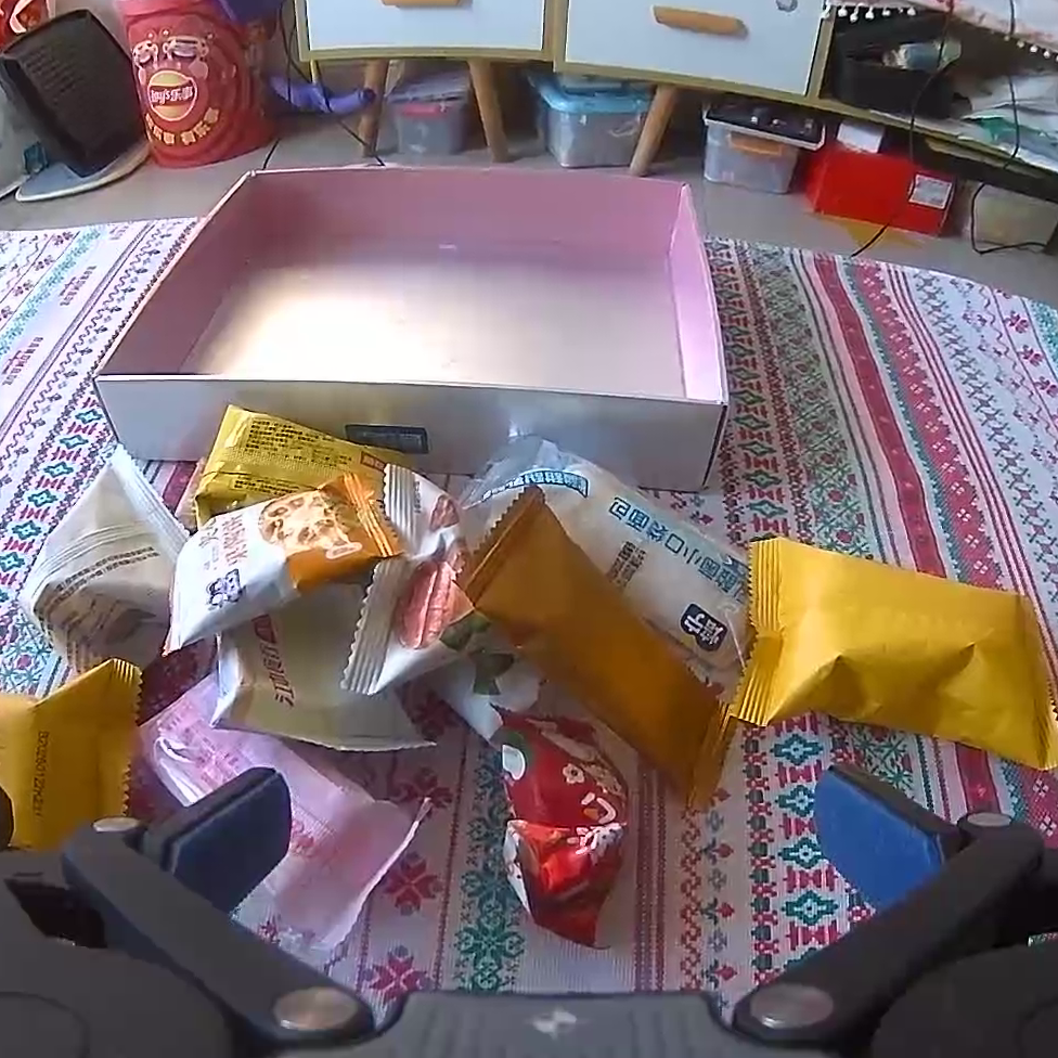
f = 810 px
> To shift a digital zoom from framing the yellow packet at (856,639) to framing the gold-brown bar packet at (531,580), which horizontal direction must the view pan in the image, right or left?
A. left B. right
A.
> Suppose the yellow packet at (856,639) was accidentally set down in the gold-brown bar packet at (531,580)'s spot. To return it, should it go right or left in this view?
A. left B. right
B.
